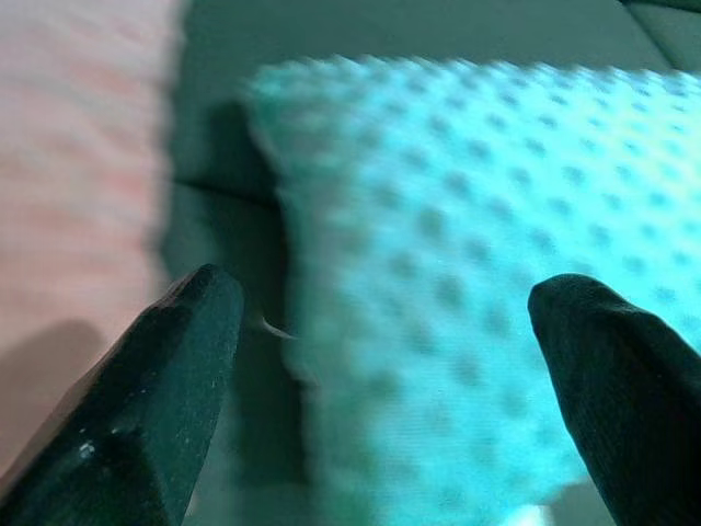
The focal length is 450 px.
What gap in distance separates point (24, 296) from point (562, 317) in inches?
6.80

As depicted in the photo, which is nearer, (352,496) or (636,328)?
(636,328)

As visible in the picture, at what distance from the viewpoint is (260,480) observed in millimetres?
183

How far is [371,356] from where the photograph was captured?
164mm

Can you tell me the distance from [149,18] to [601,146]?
24.9cm

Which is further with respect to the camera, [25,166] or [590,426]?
[25,166]

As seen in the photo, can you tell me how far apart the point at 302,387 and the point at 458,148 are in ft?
0.42

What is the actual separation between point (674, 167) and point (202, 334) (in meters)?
0.26

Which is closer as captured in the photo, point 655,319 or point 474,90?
point 655,319

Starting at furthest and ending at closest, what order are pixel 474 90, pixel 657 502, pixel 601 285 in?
pixel 474 90, pixel 601 285, pixel 657 502

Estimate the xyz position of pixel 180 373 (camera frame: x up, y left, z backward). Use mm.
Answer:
(-17, 27, -69)

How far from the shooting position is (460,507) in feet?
0.53

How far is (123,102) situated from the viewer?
0.708ft

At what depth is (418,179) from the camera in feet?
0.64

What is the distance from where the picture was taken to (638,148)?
0.23 meters

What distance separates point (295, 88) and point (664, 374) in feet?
0.70

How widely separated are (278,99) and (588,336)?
19.9cm

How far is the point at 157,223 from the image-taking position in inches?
7.88

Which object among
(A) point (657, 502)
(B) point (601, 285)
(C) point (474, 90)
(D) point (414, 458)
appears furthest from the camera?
(C) point (474, 90)

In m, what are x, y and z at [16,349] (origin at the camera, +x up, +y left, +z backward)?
(-0.029, 0.114, -0.150)

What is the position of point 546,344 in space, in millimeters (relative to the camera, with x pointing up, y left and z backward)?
(-19, -44, -102)

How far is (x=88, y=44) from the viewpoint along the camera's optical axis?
8.58 inches

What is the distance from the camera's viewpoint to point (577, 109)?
0.24m
